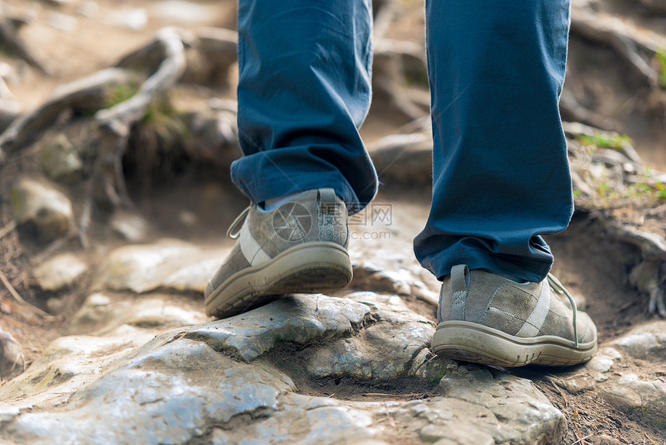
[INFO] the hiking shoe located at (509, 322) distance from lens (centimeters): 69.5
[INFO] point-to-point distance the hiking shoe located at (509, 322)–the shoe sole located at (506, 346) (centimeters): 2.7
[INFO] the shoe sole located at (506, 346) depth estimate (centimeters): 68.4
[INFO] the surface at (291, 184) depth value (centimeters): 71.7
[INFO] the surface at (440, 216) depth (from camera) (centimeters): 70.0
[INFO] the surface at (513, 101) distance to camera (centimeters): 66.3
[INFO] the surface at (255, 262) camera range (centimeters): 75.6
